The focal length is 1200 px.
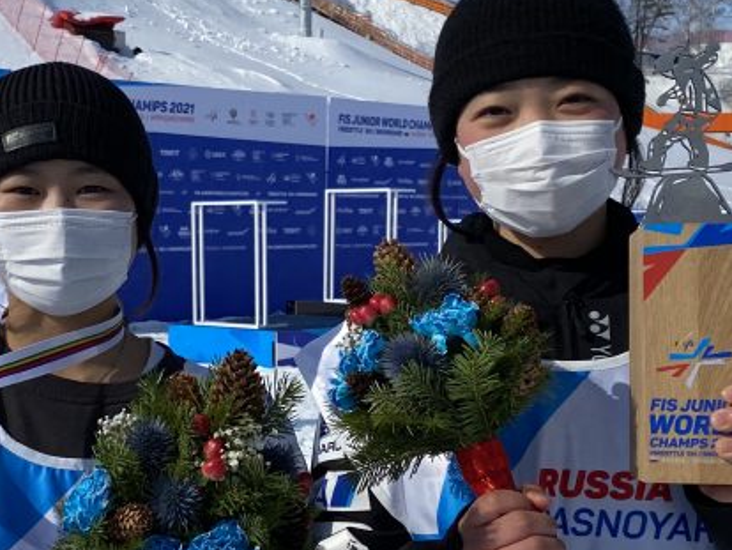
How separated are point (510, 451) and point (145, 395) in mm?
488

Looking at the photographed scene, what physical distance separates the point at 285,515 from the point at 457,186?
16327 millimetres

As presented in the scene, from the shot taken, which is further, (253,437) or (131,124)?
(131,124)

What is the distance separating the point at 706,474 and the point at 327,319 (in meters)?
11.5

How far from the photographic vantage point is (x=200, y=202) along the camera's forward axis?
1249 centimetres

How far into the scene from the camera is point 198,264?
12608 mm

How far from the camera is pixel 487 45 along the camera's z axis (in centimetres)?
166

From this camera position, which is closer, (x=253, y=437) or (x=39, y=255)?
(x=253, y=437)

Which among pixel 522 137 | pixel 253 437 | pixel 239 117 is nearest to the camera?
pixel 253 437

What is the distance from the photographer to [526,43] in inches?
64.3

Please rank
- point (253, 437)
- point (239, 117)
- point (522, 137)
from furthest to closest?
point (239, 117), point (522, 137), point (253, 437)

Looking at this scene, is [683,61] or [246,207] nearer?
[683,61]

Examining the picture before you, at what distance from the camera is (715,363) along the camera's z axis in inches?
54.9

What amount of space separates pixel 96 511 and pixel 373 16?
47014mm

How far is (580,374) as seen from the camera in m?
1.59

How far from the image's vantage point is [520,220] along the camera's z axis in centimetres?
165

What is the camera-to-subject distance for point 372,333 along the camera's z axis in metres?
1.42

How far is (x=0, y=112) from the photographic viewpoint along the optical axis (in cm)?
176

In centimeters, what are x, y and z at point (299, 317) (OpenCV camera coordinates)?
(-79, 50, 1413)

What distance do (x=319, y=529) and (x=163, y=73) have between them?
2582 cm

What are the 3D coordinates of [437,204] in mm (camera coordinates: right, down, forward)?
(116, -116, 2007)

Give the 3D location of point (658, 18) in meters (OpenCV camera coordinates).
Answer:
(11.22, -9.87, 47.96)

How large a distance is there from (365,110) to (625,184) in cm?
1405
